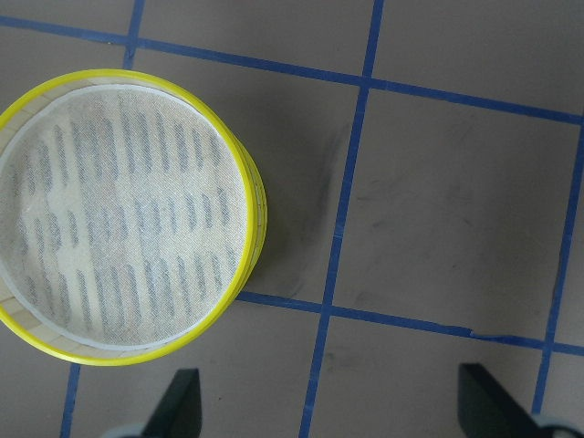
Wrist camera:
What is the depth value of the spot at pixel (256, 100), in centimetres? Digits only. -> 43
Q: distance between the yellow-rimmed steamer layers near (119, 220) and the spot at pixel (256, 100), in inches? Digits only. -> 7
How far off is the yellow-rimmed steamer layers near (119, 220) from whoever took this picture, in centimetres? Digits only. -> 34
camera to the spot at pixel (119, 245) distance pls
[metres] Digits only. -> 0.34
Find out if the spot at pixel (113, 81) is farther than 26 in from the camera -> no
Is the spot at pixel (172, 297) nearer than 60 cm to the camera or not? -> yes
